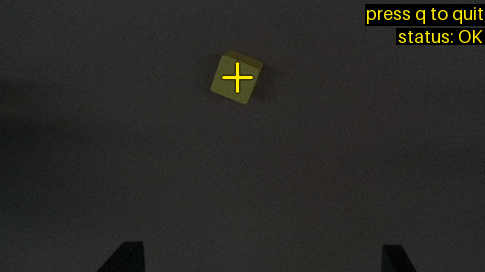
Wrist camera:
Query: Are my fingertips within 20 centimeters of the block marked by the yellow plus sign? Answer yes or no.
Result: no
